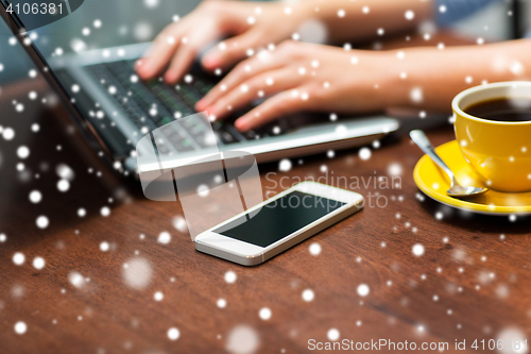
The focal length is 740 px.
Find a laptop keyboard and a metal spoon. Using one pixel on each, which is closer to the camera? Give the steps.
Laptop keyboard: at (166, 106), depth ≈ 67.6 cm
Metal spoon: at (440, 162), depth ≈ 59.6 cm
Compare the depths: 59.6 < 67.6
Answer: metal spoon
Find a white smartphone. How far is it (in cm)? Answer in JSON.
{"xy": [278, 222], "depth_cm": 54.7}
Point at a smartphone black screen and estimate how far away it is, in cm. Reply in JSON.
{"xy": [279, 218], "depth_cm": 55.2}
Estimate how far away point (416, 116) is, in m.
0.718
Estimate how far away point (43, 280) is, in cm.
52.0
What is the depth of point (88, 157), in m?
0.687
